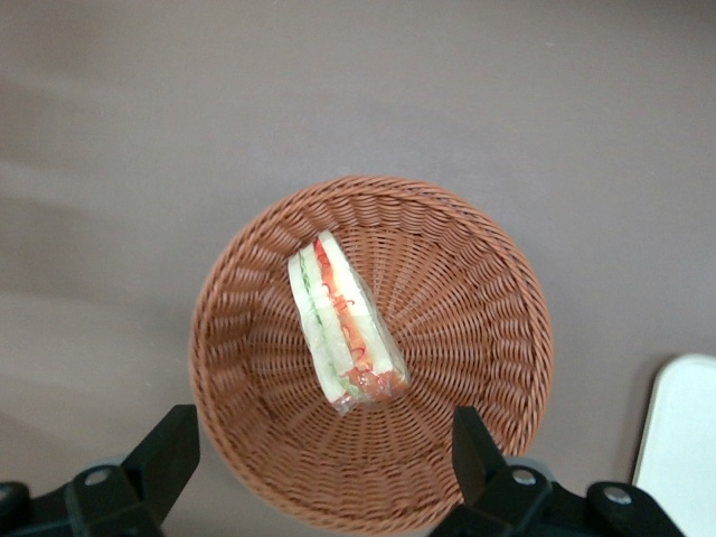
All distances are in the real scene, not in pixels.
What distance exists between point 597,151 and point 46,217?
511 millimetres

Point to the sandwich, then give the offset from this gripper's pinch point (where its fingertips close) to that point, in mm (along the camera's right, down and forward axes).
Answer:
(346, 329), offset (2, -15, 131)

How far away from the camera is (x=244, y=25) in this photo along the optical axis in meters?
0.391

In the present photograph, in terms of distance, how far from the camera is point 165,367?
0.402 metres

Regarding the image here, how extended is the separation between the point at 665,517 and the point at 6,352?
1.645 ft

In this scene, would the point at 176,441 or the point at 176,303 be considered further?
the point at 176,303

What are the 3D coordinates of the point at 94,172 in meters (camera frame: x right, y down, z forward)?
(-0.245, -0.093, 0.396)

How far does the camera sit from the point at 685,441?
1.322 feet

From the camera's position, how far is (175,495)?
0.130 metres

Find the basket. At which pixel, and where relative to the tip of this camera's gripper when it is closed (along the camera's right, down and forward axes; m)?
(492, 337), offset (0.130, 0.004, 0.226)

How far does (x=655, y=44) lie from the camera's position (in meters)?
0.392

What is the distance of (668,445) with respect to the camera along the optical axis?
0.403m

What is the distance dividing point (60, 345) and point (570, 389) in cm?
47.6

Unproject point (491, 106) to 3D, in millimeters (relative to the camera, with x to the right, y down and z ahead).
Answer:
(119, -153, 394)

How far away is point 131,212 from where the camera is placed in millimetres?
397

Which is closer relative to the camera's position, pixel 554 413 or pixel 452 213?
pixel 452 213

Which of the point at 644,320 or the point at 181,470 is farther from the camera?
the point at 644,320

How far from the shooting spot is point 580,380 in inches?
15.88

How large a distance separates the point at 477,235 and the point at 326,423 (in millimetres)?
212
